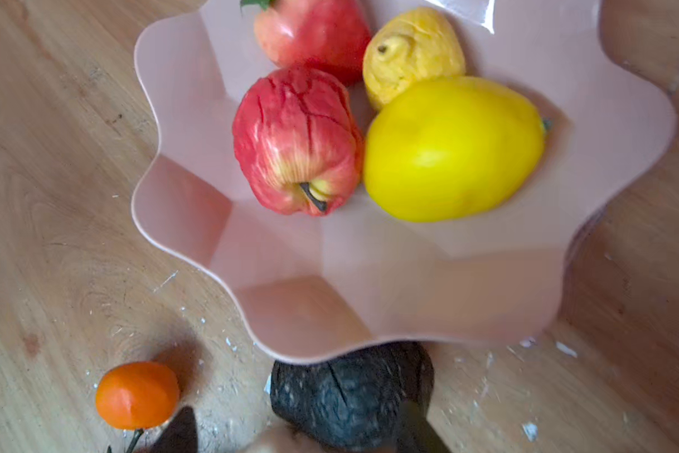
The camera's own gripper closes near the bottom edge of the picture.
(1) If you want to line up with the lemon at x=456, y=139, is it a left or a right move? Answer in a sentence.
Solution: The lateral correction needed for the lemon at x=456, y=139 is to the right.
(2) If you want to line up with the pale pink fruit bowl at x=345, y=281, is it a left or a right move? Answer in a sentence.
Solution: The lateral correction needed for the pale pink fruit bowl at x=345, y=281 is to the right.
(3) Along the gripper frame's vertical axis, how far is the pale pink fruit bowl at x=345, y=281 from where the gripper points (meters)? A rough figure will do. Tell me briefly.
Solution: Go 0.03 meters down.
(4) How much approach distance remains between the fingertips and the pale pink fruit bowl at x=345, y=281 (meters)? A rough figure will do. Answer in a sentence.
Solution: Measured along the approach axis, the fingertips are short of the pale pink fruit bowl at x=345, y=281 by 0.10 meters.
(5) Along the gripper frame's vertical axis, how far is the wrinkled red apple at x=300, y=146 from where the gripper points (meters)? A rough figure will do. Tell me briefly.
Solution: You'd move 0.04 meters up.
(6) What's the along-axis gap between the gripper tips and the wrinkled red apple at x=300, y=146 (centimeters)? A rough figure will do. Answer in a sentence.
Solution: Moving straight along its axis, the tool tip reaches the level of the wrinkled red apple at x=300, y=146 after 11 centimeters.
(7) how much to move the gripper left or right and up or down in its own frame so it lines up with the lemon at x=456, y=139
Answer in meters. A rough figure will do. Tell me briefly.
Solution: You'd move 0.07 meters right and 0.04 meters up.
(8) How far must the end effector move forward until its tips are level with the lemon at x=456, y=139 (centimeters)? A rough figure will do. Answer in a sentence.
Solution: Only counting the approach direction, the lemon at x=456, y=139 is forward of the fingertip plane by 9 centimeters.
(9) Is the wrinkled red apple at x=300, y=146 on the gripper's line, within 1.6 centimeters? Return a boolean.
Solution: False
